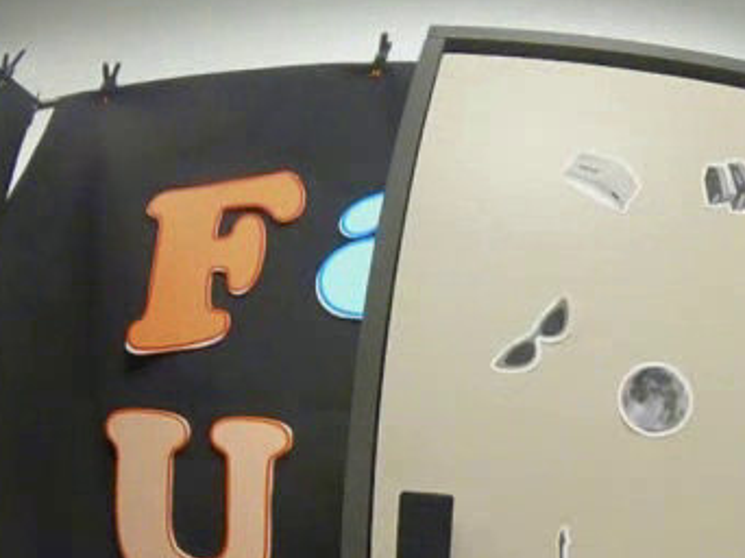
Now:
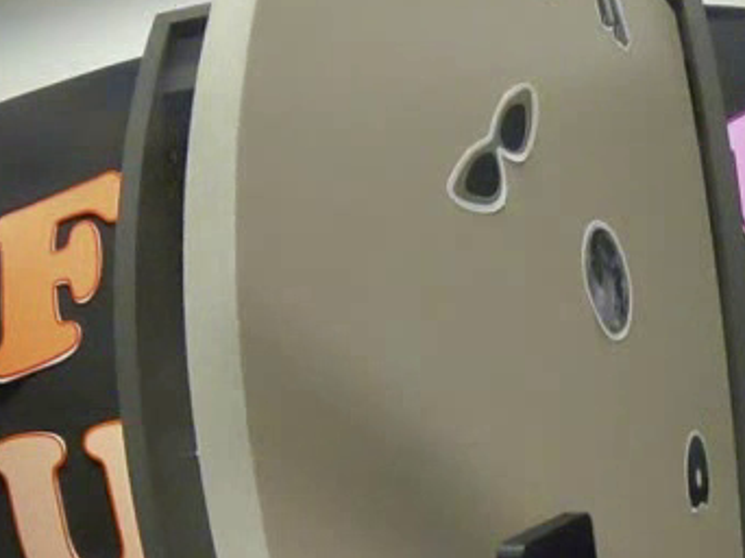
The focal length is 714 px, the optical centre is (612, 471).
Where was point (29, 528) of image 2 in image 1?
[129, 503]
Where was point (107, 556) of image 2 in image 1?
[207, 548]
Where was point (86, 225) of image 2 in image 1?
[252, 219]
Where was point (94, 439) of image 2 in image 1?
[223, 430]
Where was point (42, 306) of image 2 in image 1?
[194, 288]
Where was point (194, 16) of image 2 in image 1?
[483, 45]
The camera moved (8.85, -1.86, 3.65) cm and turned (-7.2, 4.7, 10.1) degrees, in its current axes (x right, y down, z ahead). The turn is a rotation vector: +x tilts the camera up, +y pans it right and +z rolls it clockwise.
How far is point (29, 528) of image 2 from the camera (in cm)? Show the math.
In image 1: (129, 503)
Lens distortion: too large to triangulate
Estimated depth ≈ 76.0 cm
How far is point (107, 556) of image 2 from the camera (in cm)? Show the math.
In image 1: (207, 548)
Lens distortion: too large to triangulate
Estimated depth ≈ 78.7 cm
